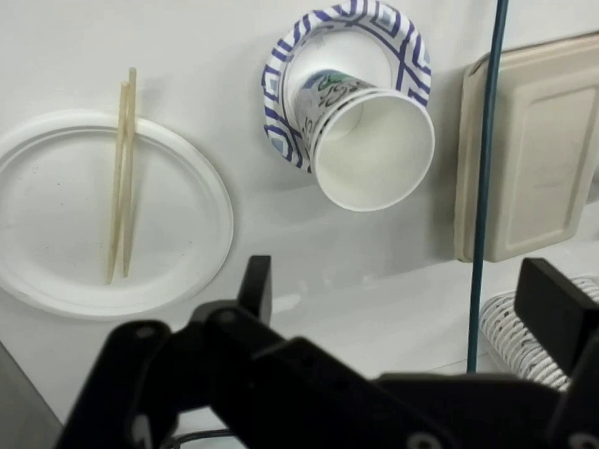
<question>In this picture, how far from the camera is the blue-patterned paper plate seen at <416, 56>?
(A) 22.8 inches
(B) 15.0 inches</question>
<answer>(B) 15.0 inches</answer>
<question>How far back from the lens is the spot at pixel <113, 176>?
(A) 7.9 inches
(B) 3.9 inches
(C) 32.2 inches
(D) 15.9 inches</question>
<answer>(D) 15.9 inches</answer>
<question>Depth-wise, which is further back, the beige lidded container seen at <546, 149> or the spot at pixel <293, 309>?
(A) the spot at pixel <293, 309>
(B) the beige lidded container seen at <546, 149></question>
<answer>(A) the spot at pixel <293, 309></answer>
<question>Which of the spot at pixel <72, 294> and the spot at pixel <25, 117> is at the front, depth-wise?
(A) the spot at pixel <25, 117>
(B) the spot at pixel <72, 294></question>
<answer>(A) the spot at pixel <25, 117></answer>
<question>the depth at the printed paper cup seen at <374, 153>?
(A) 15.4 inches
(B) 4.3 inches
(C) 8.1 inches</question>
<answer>(A) 15.4 inches</answer>
